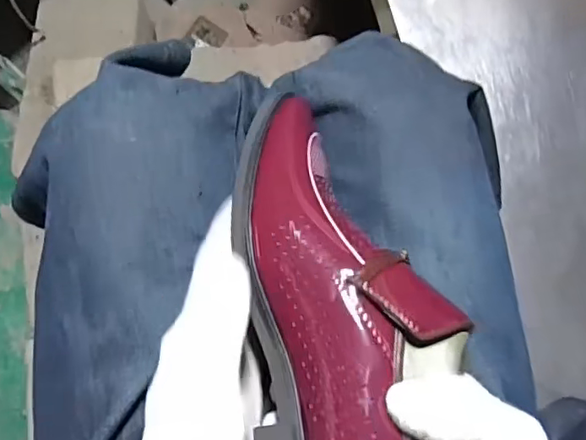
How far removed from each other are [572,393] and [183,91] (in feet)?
1.270

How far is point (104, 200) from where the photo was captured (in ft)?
1.159

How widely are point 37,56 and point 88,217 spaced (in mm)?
787

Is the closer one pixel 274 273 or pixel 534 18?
pixel 274 273

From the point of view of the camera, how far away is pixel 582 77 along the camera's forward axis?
1.660ft

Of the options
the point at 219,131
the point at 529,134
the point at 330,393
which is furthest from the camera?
the point at 529,134

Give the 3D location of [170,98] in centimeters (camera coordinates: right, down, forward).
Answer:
(-8.8, -8.7, 37.9)

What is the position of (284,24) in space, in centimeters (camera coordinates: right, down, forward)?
(-2.3, -43.7, 119.1)

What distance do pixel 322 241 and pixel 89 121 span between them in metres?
0.181

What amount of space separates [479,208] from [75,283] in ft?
0.890

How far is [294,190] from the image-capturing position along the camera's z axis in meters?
0.332

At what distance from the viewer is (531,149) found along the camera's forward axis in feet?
1.648

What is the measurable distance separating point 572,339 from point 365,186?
0.784 feet

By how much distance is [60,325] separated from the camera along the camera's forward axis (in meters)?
0.367

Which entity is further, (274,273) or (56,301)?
(56,301)

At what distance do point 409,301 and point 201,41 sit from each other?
1001mm

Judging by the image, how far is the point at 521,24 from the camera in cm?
51.1

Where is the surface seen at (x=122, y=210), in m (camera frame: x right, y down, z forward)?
(-0.111, -0.007, 0.353)

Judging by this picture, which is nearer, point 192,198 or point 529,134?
point 192,198

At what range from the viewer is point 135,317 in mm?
353

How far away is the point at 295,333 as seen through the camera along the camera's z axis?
309mm

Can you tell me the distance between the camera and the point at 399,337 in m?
0.295

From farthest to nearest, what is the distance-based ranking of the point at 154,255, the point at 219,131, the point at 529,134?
the point at 529,134 → the point at 219,131 → the point at 154,255
